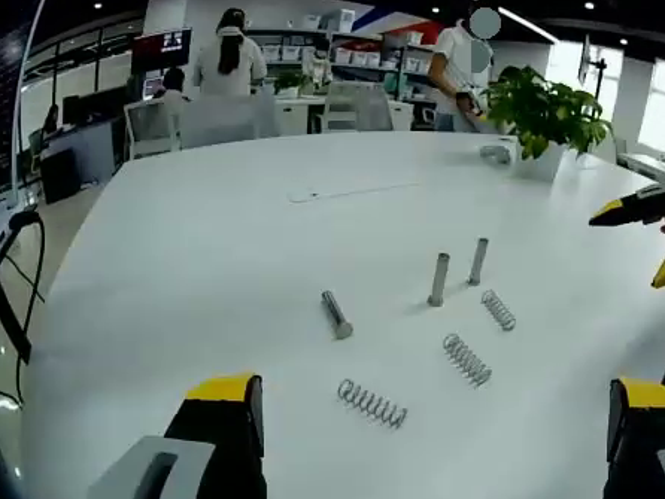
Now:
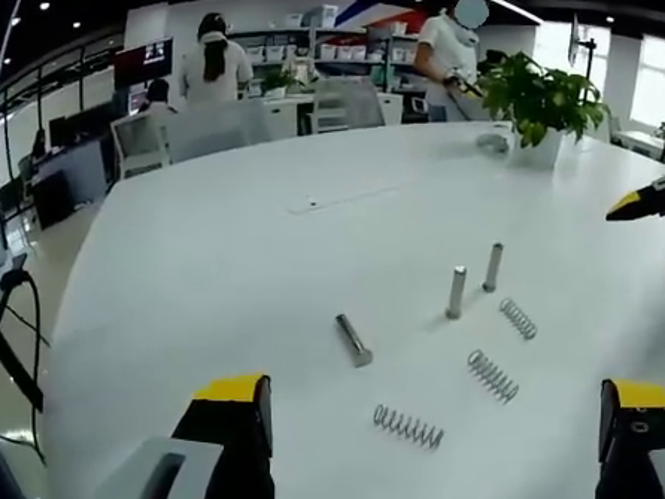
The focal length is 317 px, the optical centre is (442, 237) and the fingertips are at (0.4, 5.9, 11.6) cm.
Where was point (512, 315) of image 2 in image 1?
[493, 307]
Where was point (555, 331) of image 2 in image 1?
[535, 326]
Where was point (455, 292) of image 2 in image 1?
[438, 279]
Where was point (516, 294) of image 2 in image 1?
[499, 288]
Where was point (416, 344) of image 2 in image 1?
[396, 325]
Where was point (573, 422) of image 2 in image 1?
[545, 411]
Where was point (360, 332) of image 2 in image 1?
[343, 308]
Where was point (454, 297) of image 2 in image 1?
[436, 284]
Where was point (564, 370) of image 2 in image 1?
[542, 362]
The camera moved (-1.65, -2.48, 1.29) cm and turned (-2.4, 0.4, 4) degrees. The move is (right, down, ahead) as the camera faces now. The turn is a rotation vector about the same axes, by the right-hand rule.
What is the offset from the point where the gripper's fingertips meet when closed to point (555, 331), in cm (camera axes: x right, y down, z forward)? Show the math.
In image 1: (535, 326)
Lens distortion: too large to triangulate
Depth by eye ~ 30.9 cm
Right of the camera ~ 11.9 cm
Down from the camera ~ 10.0 cm
Offset = (right, down, depth) - fingertips = (11.9, 10.0, 30.9) - (0.4, 5.9, 11.6) = (11.5, 4.1, 19.3) cm
Would the fingertips close on that exact spot? no
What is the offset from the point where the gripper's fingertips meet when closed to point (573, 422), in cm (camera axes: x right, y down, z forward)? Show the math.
In image 1: (545, 411)
Lens distortion: too large to triangulate
Depth by eye ~ 21.1 cm
Right of the camera ~ 10.7 cm
Down from the camera ~ 15.2 cm
Offset = (right, down, depth) - fingertips = (10.7, 15.2, 21.1) - (0.4, 5.9, 11.6) = (10.3, 9.3, 9.5) cm
Would the fingertips close on that exact spot? no
